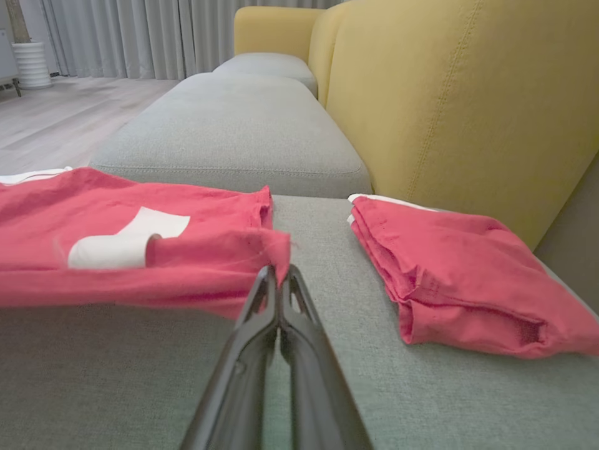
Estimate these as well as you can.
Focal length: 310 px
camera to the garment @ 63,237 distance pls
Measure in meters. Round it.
0.21m

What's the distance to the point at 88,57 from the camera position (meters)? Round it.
3.11m

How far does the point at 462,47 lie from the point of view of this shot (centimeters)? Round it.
44cm

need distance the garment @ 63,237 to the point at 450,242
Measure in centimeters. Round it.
29cm

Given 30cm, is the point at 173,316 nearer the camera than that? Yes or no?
Yes

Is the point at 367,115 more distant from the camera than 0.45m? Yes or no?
Yes

